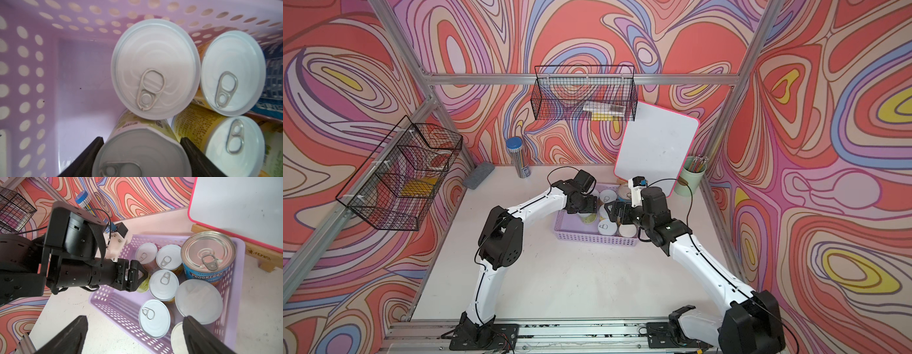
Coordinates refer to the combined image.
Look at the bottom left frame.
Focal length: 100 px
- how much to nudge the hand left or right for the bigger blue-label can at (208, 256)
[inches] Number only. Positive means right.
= 5.3
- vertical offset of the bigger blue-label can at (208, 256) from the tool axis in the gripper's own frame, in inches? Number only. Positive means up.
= 0.7
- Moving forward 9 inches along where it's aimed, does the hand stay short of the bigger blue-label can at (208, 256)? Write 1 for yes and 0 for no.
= 0
